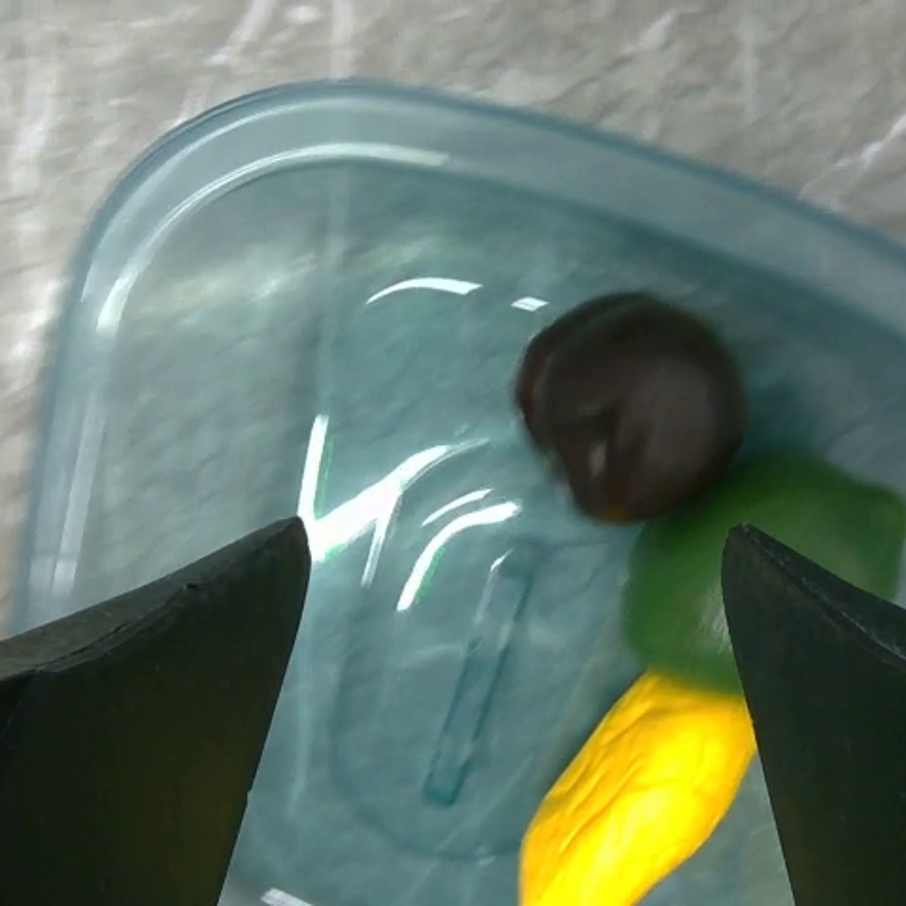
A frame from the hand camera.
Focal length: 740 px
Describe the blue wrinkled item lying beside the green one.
The wrinkled item beside the green one is yellow, not blue.
Am I to the right of the teal tray near 199,435, meaning I should slide left? Return a boolean.
True
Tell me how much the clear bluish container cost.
Can't tell from the photo.
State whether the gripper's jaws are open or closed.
Open.
Estimate how far the plum near 633,404 sits to the left or right of the gripper tips. (Unit: centimeters) A rough figure will do.
Right by 3 centimeters.
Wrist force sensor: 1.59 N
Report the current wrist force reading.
1.59 N
